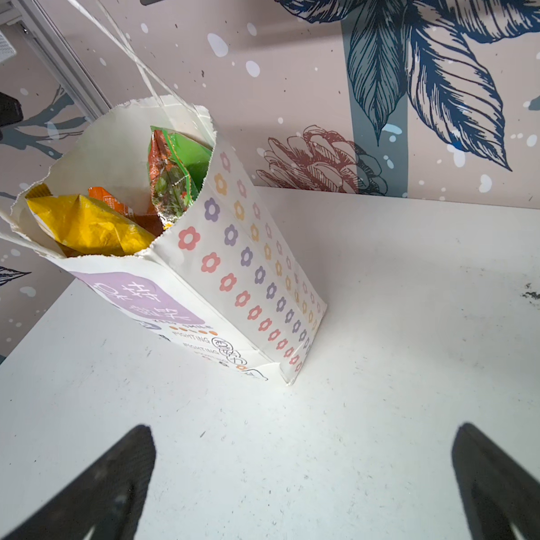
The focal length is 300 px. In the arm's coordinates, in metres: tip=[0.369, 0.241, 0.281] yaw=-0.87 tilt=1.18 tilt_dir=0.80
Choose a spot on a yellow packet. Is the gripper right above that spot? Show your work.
Yellow packet: at (76, 218)
Where the gripper would land: (374, 511)
Gap right in the picture ≈ -0.191 m
Gap up in the picture ≈ 0.161 m
Picture right, in the arm's axes = (cos(yaw), sin(yaw)) = (cos(-0.87), sin(-0.87)) = (0.645, -0.764)
Picture up, in the arm's axes = (-sin(yaw), cos(yaw)) = (0.764, 0.645)
Move = gap right · picture right + gap up · picture up = -0.191 · (0.645, -0.764) + 0.161 · (0.764, 0.645) = (0.000, 0.250) m
Target = tip + move = (0.369, 0.241) + (0.000, 0.250) = (0.369, 0.491) m
Distance to move = √(0.000² + 0.250²) = 0.250 m
Lined up (within 0.02 m)? 0.250 ≥ 0.02, so no
